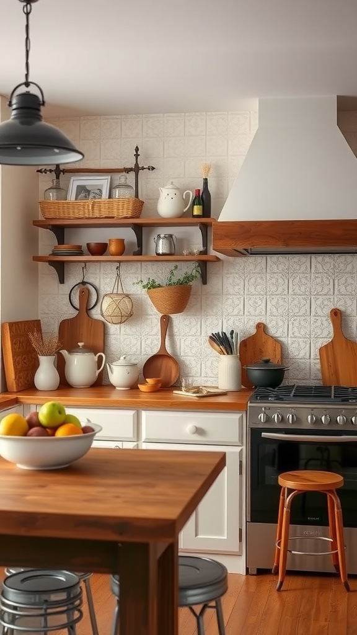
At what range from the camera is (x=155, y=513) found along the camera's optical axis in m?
1.91

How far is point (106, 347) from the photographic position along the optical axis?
4938 mm

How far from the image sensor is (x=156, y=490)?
215cm

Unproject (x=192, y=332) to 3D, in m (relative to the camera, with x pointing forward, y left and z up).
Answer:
(4.80, -0.09, -0.09)

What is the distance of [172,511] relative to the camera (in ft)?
6.32

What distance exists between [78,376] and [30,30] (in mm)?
2120

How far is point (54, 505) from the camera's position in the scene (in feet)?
6.48

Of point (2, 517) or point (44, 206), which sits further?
point (44, 206)

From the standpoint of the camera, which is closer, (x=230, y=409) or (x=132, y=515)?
(x=132, y=515)

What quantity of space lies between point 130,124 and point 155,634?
352cm

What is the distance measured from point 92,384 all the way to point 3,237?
1040 mm

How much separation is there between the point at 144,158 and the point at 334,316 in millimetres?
1530

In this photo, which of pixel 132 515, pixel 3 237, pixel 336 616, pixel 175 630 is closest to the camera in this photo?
pixel 132 515

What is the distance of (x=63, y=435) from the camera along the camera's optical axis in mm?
2316

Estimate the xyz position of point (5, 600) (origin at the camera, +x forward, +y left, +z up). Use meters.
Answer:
(2.41, 0.54, -0.89)

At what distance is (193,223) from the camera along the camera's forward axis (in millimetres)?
4609

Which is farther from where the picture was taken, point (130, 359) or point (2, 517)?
point (130, 359)

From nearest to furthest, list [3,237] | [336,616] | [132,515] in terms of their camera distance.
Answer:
[132,515] → [336,616] → [3,237]

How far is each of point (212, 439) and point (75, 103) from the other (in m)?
2.11

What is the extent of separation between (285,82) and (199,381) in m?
1.83

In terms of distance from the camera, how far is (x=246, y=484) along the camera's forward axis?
4109 mm

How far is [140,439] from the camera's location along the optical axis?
427cm

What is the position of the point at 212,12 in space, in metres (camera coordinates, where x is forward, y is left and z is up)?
(3.08, -0.14, 1.22)
